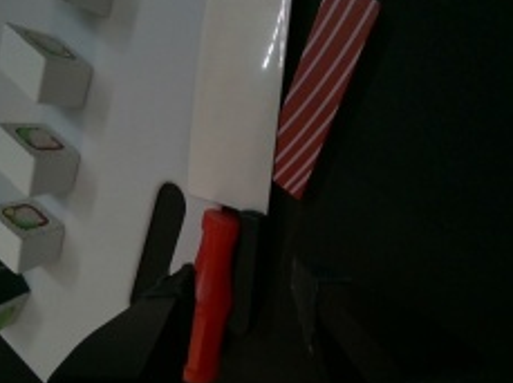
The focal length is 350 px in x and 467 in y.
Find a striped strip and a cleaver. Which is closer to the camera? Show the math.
Striped strip: at (325, 88), depth: about 16.3 cm
Cleaver: at (227, 218), depth: about 18.8 cm
Compare the depths: 16.3 < 18.8
Answer: striped strip
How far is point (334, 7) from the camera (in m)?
0.16
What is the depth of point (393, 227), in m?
0.17
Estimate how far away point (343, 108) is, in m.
0.17
